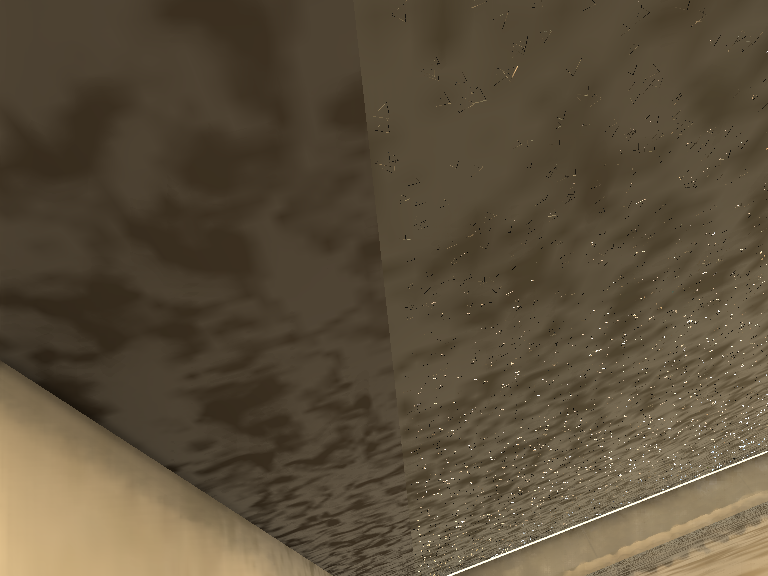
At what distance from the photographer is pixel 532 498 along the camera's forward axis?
0.756 metres

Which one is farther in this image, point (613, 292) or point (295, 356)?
point (613, 292)

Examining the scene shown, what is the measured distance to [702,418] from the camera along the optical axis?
672 millimetres

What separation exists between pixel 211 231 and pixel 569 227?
143 millimetres

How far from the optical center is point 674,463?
3.301 feet

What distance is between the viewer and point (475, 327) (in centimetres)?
24.0

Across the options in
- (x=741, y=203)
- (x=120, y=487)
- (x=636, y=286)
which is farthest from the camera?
(x=636, y=286)

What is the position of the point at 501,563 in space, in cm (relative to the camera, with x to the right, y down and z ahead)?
(38.1, 89.4, 150.0)

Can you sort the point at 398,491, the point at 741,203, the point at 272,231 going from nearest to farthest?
the point at 272,231 < the point at 741,203 < the point at 398,491

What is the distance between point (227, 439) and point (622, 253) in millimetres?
227

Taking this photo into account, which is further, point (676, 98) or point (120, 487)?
point (120, 487)

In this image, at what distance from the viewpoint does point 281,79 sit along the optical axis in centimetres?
11.2

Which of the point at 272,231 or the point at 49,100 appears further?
the point at 272,231

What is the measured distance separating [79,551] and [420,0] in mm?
207

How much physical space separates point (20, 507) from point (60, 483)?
22 millimetres

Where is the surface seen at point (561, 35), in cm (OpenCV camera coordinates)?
(4.8, -6.9, 12.6)

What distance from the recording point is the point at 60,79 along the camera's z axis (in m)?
0.097

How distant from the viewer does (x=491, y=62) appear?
0.412 feet

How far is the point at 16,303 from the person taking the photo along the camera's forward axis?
0.138 metres

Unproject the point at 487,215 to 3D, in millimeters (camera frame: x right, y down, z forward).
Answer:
(39, -27, 174)

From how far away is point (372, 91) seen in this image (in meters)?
0.121

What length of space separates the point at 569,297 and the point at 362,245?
13.6cm

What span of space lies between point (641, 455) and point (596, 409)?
42.1cm
